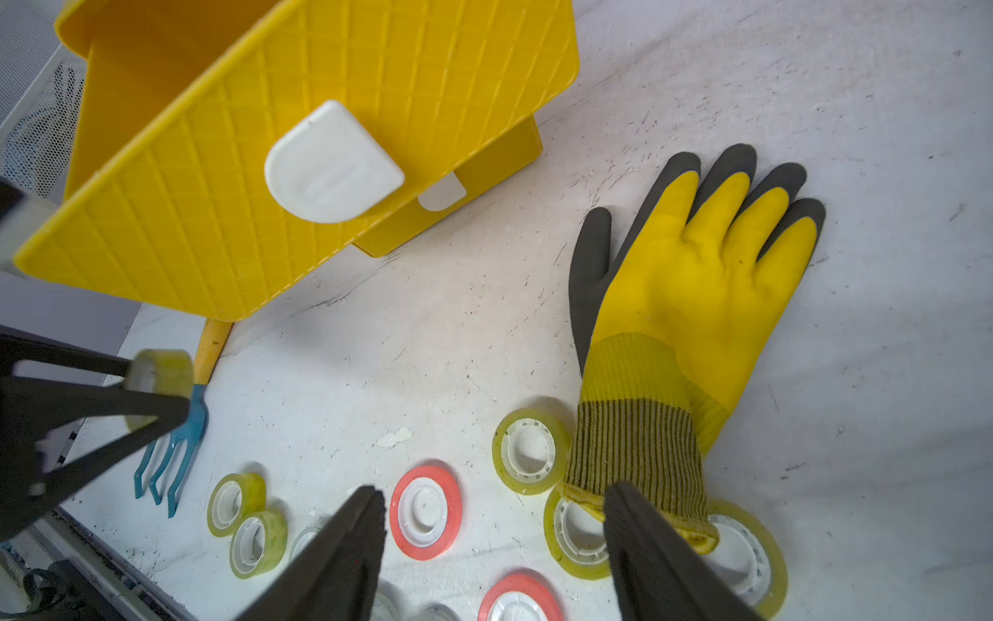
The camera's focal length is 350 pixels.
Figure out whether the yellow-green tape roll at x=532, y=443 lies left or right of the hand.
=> Right.
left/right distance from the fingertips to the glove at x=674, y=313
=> 10.3 cm right.
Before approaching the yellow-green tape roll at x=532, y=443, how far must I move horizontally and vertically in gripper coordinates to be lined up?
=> 2.7 cm right; 9.8 cm down.
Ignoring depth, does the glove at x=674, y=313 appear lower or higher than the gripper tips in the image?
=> Higher.
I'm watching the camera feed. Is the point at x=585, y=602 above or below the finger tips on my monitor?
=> Below.
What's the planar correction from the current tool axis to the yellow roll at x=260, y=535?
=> 19.6 cm left; 20.7 cm down.
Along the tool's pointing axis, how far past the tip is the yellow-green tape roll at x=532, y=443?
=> Around 11.0 cm.
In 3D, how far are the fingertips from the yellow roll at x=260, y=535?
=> Around 30.7 cm.
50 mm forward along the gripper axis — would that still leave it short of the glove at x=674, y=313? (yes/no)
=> Yes.
